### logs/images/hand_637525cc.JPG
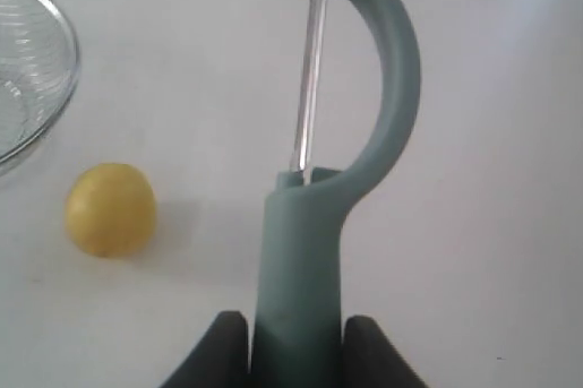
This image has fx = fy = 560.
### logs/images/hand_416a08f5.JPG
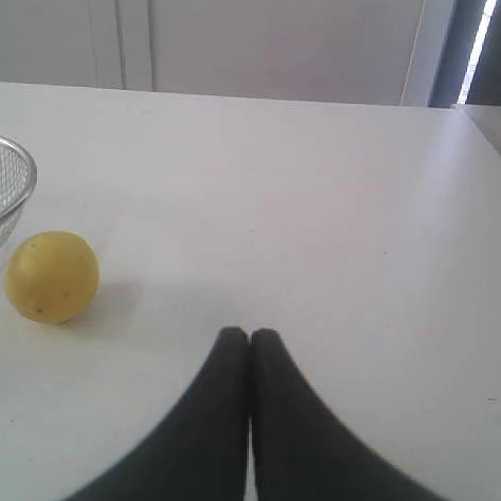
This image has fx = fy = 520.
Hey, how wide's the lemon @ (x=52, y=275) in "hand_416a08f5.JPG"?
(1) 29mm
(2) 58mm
2
